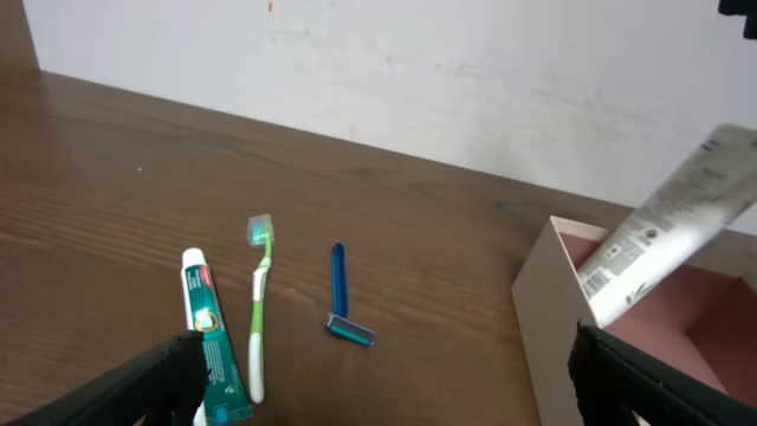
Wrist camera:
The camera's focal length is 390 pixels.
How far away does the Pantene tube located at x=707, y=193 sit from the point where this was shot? 22.8 centimeters
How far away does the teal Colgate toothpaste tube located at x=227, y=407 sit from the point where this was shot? 23.1 centimeters
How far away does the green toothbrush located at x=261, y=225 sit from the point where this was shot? 37.2 centimeters
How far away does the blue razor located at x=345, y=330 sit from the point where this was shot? 29.6 centimeters
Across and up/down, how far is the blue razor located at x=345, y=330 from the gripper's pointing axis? left: 2.7 centimeters / down: 13.9 centimeters
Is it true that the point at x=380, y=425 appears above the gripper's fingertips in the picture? no
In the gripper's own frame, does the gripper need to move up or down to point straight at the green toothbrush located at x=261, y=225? down
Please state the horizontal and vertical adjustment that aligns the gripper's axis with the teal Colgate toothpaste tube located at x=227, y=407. left: 9.3 centimeters / down: 13.5 centimeters
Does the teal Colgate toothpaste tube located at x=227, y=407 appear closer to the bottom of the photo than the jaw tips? yes
